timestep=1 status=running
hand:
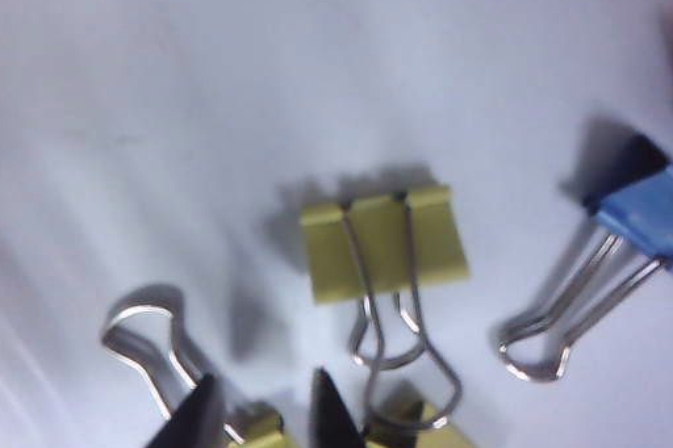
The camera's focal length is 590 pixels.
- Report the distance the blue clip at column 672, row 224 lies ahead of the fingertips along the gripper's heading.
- 1.5cm
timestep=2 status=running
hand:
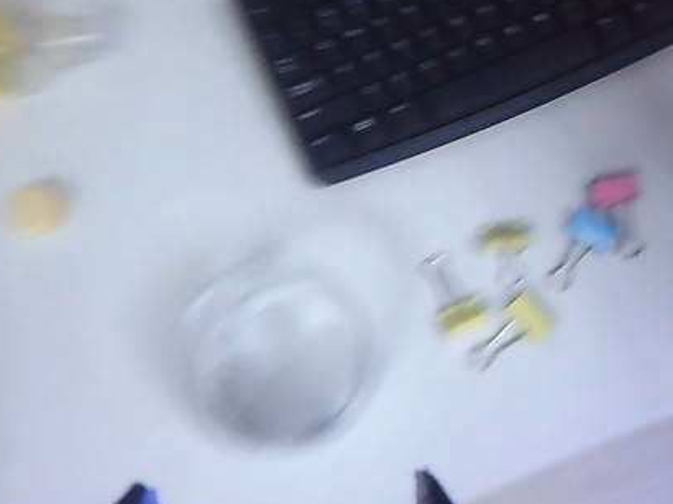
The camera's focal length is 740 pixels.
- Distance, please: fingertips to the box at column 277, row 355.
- 34.6cm
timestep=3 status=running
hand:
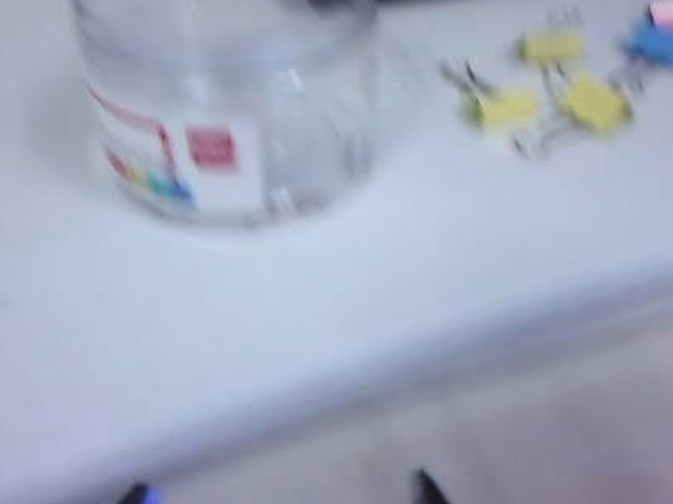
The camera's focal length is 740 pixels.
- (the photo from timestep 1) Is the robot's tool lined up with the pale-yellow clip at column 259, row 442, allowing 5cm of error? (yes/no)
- yes
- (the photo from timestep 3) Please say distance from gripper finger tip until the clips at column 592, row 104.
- 24.0cm
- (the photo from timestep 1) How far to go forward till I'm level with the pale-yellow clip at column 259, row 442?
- 0.6cm
